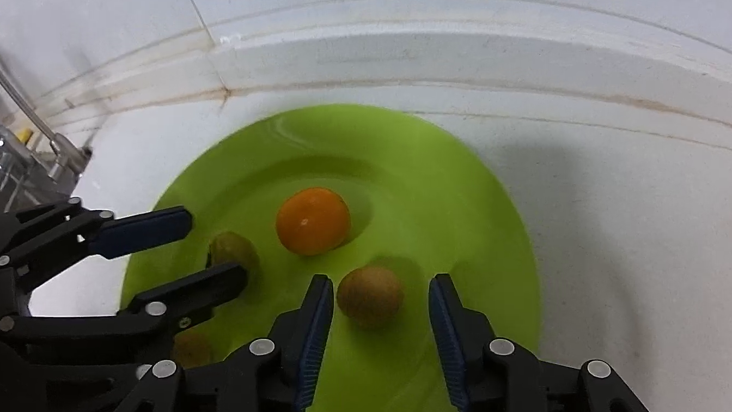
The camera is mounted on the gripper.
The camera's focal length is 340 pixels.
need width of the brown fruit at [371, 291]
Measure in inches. 1.0
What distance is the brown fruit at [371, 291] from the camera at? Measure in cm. 12.0
